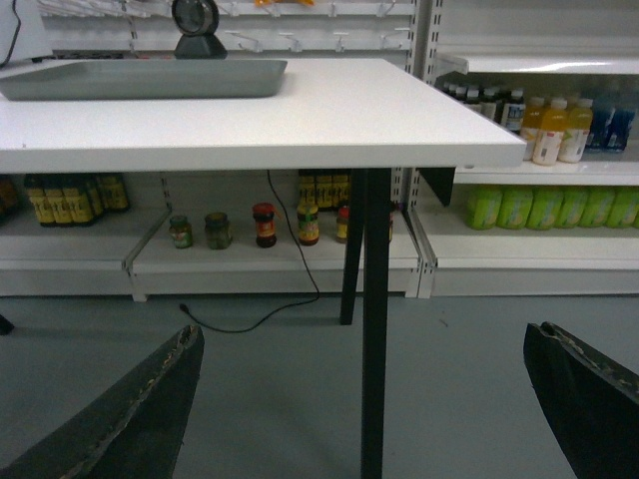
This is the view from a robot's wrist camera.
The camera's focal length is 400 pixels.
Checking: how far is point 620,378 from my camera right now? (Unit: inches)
Approximately 3.0in
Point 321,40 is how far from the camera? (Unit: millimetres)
Approximately 1265mm
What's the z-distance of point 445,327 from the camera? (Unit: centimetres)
Approximately 120.8cm
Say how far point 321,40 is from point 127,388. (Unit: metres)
Approximately 1.375m
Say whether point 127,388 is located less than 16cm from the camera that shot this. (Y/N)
Y
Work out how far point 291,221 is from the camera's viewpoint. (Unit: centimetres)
Approximately 144.8cm
